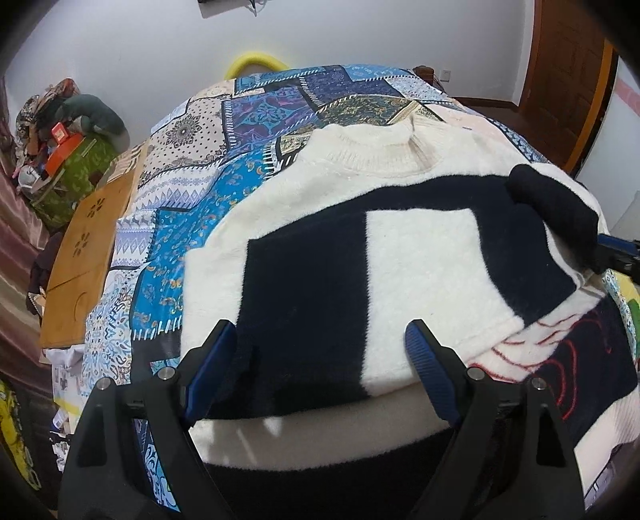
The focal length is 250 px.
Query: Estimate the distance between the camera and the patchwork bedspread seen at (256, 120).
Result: Approx. 17 inches.
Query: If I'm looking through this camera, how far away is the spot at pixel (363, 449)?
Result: Approx. 4 inches.
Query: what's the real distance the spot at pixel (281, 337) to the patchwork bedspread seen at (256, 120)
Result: Approx. 18 inches.
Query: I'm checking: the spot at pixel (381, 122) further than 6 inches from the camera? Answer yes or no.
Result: Yes.
